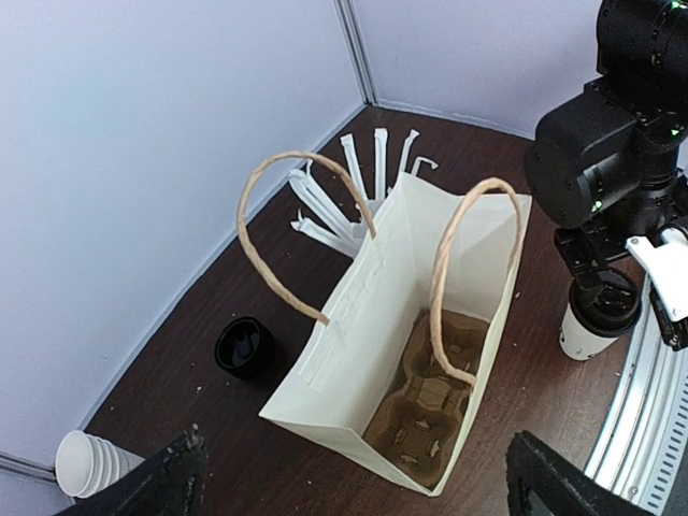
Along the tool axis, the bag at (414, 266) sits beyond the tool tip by 284 mm.
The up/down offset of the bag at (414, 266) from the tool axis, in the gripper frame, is 67 mm down.
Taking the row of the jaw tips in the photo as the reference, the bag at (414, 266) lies above it.
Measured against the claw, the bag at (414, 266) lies right.
